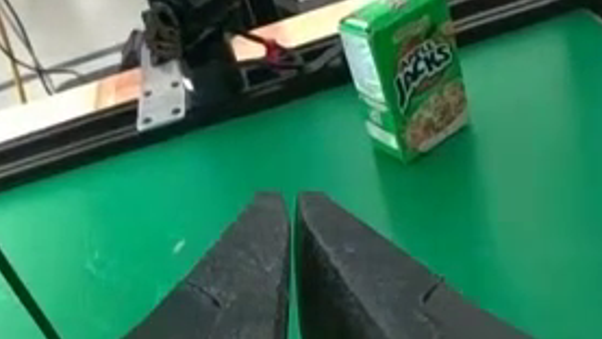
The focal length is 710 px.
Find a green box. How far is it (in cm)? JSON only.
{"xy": [396, 33], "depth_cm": 51.8}
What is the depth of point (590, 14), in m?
0.654
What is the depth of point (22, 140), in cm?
75.9
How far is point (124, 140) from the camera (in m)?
0.696
